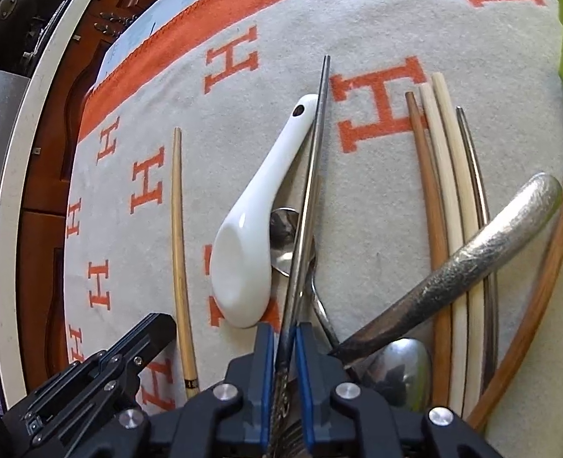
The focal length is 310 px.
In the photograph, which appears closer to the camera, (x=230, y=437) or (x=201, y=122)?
(x=230, y=437)

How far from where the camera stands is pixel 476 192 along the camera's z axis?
0.095 metres

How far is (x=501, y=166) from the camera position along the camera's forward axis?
9.3 centimetres

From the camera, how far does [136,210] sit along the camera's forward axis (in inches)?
8.57

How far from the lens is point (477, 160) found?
9.9 cm

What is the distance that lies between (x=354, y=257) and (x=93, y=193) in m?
0.281

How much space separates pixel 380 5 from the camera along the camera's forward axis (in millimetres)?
128

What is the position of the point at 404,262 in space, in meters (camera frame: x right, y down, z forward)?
(0.047, 0.013, 0.111)

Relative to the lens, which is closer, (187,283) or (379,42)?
(379,42)

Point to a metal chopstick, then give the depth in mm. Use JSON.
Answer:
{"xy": [314, 157], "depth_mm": 132}

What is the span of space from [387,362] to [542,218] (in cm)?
7.9

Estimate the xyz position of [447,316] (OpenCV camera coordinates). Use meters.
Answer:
(0.060, 0.031, 0.095)

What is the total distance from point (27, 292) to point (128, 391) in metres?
0.378

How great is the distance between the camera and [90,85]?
1.424 feet

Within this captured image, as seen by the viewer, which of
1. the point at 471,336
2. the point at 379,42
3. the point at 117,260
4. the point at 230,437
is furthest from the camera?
the point at 117,260

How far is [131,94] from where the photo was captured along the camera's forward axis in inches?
10.32

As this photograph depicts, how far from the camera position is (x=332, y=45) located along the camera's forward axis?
0.141m

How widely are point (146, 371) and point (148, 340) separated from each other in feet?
0.209
